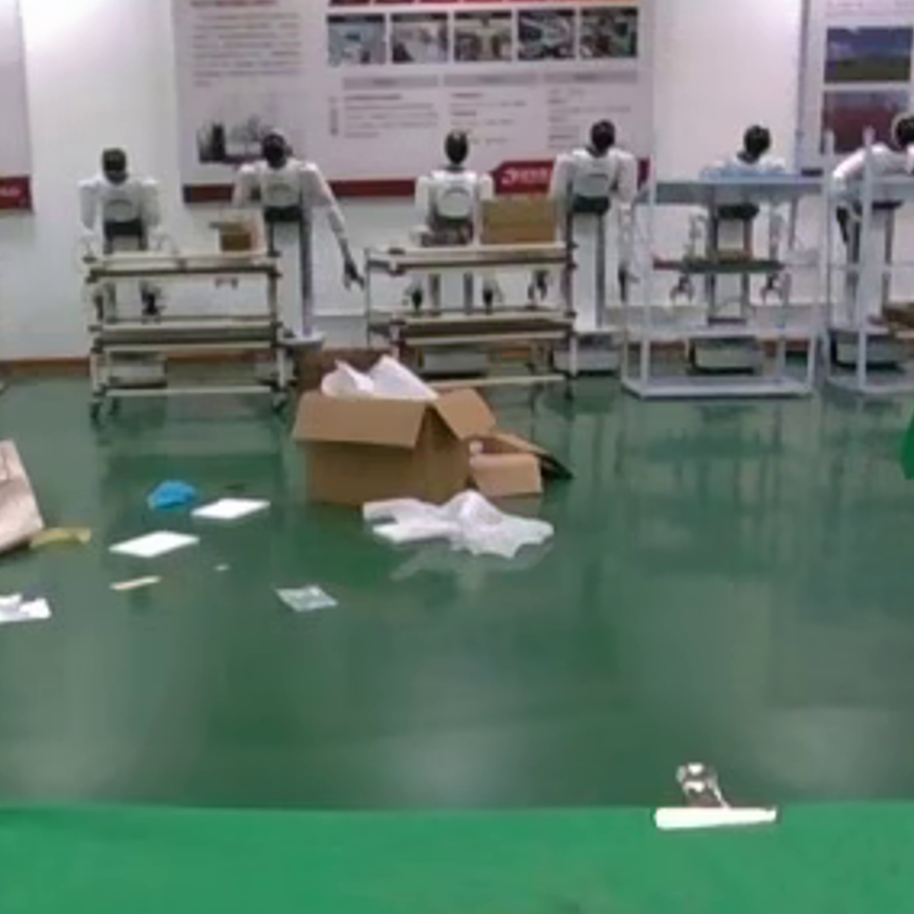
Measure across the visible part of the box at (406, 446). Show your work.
Physical size: about 57.5 cm
Endpoints: (304, 449), (468, 445)
Apparent size = sqrt((468 - 304)^2 + (449 - 445)^2) = 164 px
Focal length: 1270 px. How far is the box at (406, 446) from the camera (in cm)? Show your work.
Depth = focal length * physical size / apparent size = 1270 * 57.5 / 164 = 445.3 cm
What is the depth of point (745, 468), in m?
4.764
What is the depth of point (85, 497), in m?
4.668
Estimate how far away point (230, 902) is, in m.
0.676
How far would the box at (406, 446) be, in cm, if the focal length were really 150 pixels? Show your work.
Depth = focal length * physical size / apparent size = 150 * 57.5 / 164 = 52.6 cm
